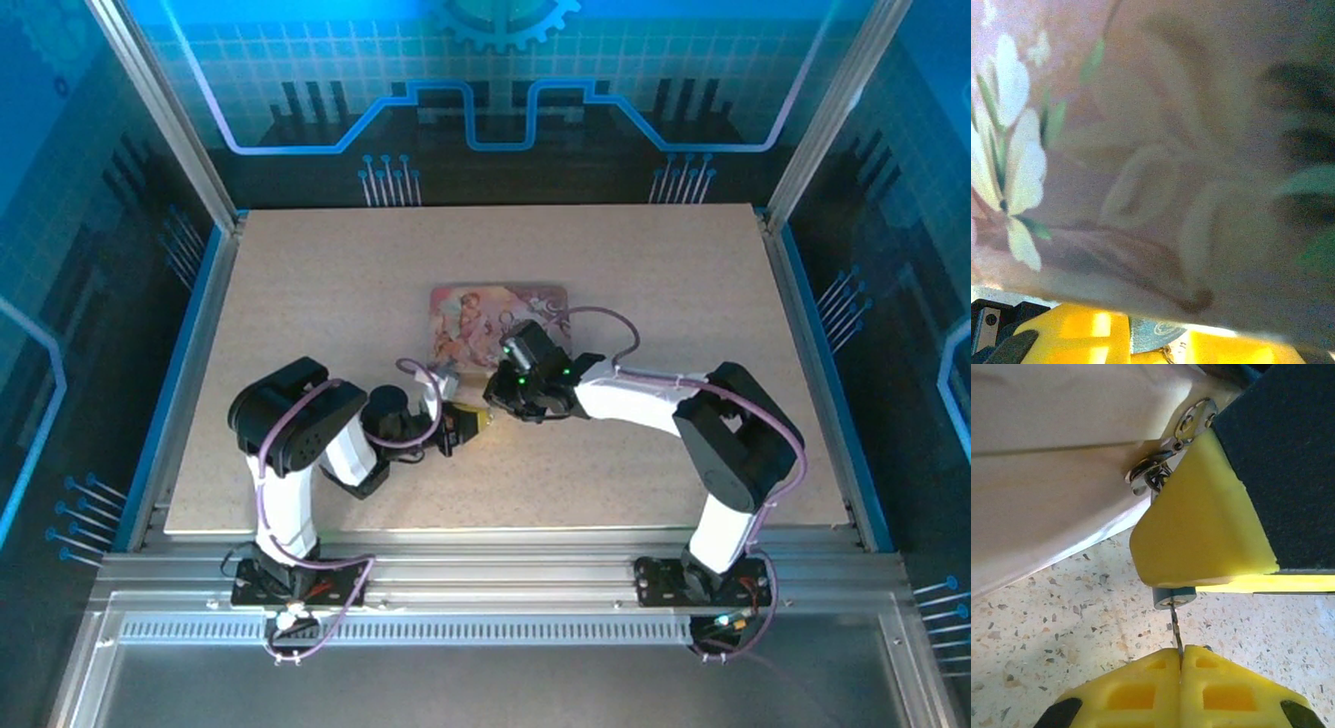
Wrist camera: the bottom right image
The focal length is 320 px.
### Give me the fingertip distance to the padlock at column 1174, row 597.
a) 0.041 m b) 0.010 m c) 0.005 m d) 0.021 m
d

